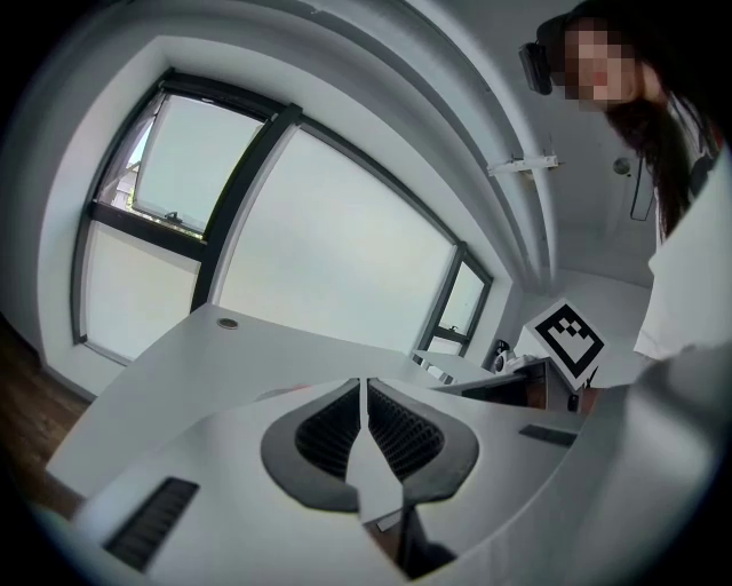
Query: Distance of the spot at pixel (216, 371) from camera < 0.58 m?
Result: yes
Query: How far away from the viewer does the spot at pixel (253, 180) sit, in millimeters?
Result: 601 mm.
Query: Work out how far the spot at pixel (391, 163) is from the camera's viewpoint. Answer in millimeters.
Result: Somewhere near 896 mm.
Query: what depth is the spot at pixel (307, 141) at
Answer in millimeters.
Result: About 729 mm.
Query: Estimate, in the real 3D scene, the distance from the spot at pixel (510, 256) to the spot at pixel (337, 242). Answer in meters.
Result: 1.796 m
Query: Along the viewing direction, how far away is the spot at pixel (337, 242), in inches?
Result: The spot at pixel (337, 242) sits about 37.5 in away.
